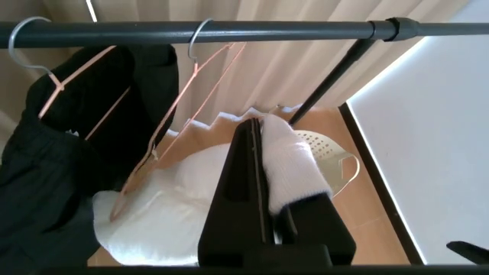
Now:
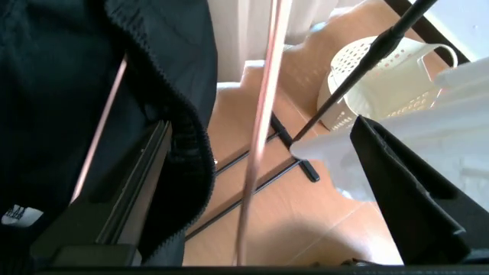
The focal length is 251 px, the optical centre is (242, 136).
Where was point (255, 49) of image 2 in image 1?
[230, 105]
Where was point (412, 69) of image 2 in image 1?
[335, 165]
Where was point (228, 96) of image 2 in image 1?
[196, 133]
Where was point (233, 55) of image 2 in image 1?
[210, 104]
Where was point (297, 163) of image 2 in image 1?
hidden
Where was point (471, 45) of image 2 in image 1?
[383, 166]
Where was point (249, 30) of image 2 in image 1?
[229, 92]
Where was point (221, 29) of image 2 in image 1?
[207, 83]
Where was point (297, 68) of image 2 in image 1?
hidden
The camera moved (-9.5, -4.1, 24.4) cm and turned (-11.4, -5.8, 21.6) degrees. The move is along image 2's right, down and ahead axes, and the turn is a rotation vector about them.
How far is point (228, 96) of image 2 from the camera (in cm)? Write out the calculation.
In image 1: (196, 133)
Lens distortion: small
With the camera's turn undone = (196, 133) rotated by (11.4, 5.8, -21.6) degrees = (214, 96)
Parallax in x = 214 - 228 = -14 px
Pixels from centre = 214 - 242 = -28 px
Depth = (focal length × move right - pixels from centre × move ahead) / parallax = (251 × (-9.5) - (-28) × 24.4) / (-14) = (-2384.5 - (-683.2)) / (-14) = -1701.3 / (-14) = 121.5 cm
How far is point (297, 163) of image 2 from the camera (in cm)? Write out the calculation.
In image 1: hidden, so can't triangulate
Depth by eye ≈ 112.5 cm
